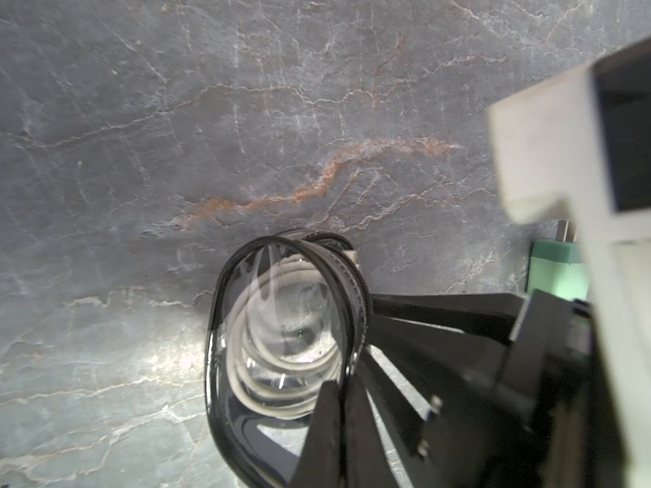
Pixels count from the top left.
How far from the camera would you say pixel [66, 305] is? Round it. 12 centimetres.
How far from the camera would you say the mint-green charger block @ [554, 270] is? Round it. 21 centimetres.
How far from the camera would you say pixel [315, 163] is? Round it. 15 centimetres.
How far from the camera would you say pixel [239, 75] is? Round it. 13 centimetres.
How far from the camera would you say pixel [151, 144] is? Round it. 13 centimetres.
